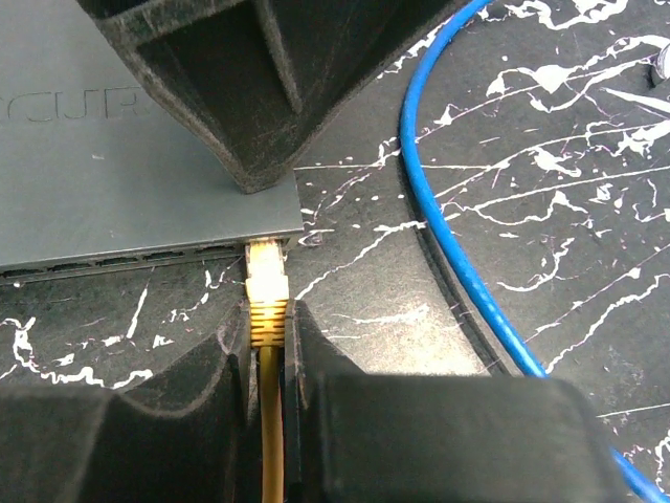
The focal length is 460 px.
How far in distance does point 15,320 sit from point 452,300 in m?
0.149

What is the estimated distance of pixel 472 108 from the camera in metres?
0.206

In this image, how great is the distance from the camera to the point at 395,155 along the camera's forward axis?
0.188m

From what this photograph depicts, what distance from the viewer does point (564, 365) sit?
167mm

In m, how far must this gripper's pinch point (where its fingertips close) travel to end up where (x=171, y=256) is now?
0.039

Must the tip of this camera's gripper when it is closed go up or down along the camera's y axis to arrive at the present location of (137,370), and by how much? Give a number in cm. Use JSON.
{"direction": "down", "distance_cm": 1.9}

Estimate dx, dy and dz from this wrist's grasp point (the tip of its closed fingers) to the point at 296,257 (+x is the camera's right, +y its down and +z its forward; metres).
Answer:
(0.008, -0.017, 0.016)

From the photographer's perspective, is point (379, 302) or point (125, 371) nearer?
point (125, 371)

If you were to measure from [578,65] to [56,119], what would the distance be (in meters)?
0.229

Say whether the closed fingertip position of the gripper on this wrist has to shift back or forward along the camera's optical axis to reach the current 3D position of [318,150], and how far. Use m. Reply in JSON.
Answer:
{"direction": "forward", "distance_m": 0.035}

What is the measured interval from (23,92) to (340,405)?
6.22 inches

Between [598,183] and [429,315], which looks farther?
[598,183]

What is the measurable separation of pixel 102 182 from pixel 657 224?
21.5 centimetres

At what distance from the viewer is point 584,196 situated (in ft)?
0.650

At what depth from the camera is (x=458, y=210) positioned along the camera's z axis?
0.603ft

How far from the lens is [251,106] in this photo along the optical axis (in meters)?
0.103

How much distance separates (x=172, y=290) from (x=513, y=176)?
143 mm

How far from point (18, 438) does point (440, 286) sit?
15.3 cm

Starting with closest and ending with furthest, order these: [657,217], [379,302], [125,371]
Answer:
1. [125,371]
2. [379,302]
3. [657,217]

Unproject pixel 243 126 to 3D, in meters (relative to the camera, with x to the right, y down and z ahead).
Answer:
(-0.022, -0.030, 0.109)

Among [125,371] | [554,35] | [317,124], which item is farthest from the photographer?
[554,35]

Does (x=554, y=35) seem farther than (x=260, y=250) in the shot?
Yes

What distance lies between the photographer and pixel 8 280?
140 mm

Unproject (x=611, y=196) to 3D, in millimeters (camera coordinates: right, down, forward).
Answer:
(116, -23, 201)

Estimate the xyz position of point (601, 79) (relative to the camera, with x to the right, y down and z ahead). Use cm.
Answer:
(12.6, -8.2, 22.7)

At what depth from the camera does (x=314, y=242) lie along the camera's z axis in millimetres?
167

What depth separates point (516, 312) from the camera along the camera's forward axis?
6.76 inches
